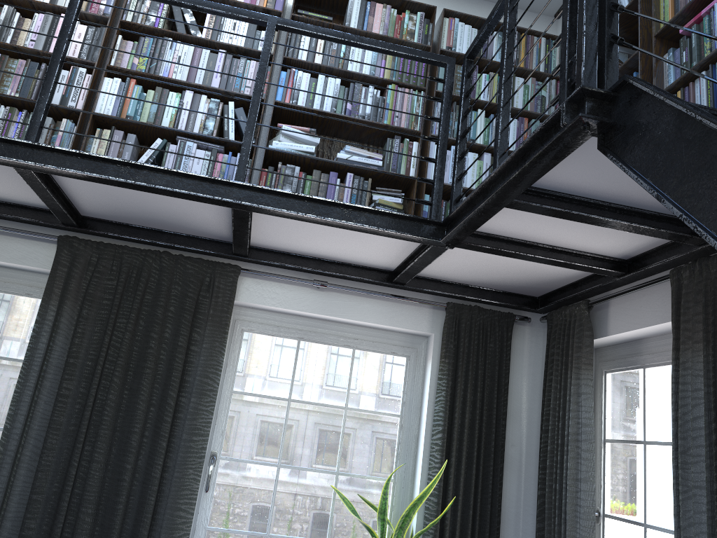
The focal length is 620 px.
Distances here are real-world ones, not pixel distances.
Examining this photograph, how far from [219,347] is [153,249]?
66 centimetres

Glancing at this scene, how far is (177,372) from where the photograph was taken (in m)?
3.08

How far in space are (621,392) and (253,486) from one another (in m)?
1.93

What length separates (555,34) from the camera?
4267mm

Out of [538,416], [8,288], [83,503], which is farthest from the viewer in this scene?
[538,416]

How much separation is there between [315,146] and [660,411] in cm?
217

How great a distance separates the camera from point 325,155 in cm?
369

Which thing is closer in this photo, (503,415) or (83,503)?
(83,503)

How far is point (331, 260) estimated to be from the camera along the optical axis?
3.44 meters

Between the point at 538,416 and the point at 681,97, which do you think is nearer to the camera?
the point at 681,97

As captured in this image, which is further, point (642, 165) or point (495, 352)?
point (495, 352)

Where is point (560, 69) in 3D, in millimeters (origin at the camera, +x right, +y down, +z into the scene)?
(584, -504, 1794)

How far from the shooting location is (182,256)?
328cm

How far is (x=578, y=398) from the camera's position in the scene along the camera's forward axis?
9.68ft

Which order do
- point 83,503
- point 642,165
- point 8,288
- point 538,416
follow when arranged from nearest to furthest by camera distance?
point 642,165 < point 83,503 < point 8,288 < point 538,416

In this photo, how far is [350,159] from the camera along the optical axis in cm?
343

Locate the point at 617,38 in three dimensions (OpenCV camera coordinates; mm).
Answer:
(689, -545, 1648)

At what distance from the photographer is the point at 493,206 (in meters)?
2.20

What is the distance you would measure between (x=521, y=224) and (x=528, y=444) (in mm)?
1520

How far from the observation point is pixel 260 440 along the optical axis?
3332 mm

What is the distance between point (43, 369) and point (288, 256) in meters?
1.32

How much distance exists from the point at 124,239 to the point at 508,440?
236cm

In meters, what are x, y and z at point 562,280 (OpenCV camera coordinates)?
(1.06, 0.19, 3.23)
